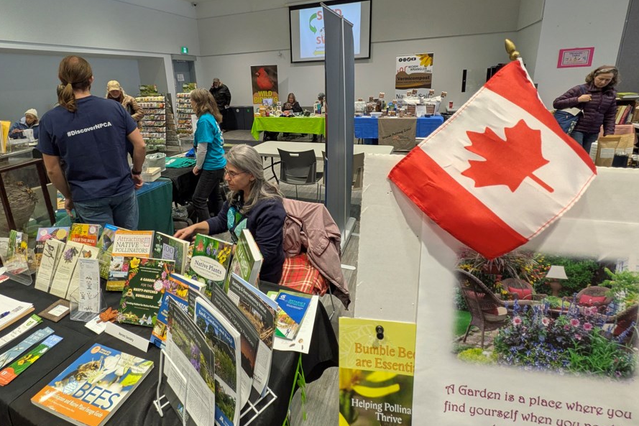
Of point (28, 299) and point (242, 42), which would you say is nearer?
point (28, 299)

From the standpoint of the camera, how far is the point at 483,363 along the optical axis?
0.67 metres

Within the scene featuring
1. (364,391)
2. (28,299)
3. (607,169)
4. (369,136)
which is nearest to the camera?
(607,169)

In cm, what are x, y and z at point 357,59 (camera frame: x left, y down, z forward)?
(-100, -400, 925)

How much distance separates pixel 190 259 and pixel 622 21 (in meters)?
7.60

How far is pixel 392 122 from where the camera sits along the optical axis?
566 centimetres

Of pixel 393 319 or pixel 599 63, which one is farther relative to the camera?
pixel 599 63

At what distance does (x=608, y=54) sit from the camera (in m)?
5.81

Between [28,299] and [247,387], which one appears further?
[28,299]

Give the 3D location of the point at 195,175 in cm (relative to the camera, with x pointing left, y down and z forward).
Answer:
(129, -39, 370)

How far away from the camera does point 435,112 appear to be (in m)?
5.98

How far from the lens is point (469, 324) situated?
2.17 feet

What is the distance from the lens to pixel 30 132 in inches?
199

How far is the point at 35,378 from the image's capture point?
102 cm

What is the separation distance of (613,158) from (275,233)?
337 centimetres

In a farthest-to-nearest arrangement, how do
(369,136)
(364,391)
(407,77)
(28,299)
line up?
(407,77) > (369,136) > (28,299) > (364,391)

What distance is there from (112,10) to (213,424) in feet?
32.6

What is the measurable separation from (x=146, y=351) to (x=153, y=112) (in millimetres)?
6537

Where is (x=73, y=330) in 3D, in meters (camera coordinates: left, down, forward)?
(0.84, 0.40, 1.22)

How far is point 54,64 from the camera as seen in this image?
305 inches

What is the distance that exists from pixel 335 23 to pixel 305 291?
1.96 metres

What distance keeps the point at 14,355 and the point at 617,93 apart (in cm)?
805

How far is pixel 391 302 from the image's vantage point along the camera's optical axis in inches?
27.5
